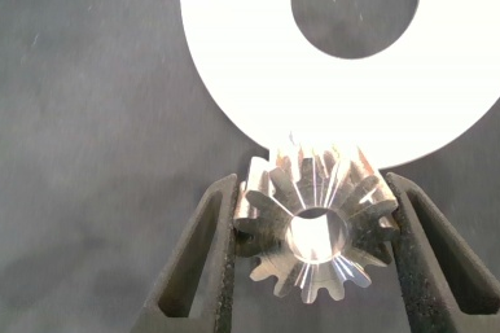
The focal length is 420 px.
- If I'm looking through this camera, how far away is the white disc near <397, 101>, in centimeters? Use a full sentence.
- The white disc near <397, 101> lies at roughly 17 centimeters from the camera.
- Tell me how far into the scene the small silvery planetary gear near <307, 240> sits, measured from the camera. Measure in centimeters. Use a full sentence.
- The range from the camera to the small silvery planetary gear near <307, 240> is 11 centimeters.
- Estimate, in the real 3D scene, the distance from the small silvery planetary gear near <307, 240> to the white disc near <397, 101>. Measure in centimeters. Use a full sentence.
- Measured point to point, the small silvery planetary gear near <307, 240> and the white disc near <397, 101> are 8 centimeters apart.
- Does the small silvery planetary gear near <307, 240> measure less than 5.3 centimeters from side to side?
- yes
